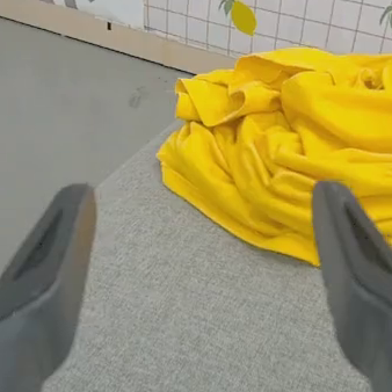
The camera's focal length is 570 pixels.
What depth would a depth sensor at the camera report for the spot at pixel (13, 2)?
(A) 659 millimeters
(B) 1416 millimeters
(B)
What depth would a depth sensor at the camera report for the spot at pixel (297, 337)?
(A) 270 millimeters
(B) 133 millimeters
(A)
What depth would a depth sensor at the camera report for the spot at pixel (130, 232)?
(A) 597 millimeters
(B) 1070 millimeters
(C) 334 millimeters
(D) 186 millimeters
(C)
